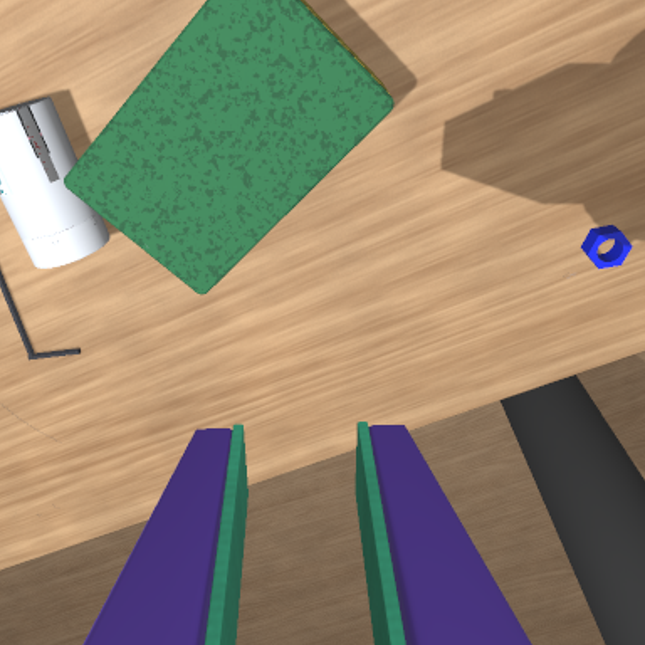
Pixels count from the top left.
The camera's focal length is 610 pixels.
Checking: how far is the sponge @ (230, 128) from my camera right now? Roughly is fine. 21 centimeters
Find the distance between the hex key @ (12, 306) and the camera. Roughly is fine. 28 centimeters
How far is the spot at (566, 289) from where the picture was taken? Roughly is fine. 28 centimeters
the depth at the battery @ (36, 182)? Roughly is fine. 22 centimeters
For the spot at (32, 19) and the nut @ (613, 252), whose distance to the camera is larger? the nut @ (613, 252)
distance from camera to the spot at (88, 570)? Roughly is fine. 129 centimeters
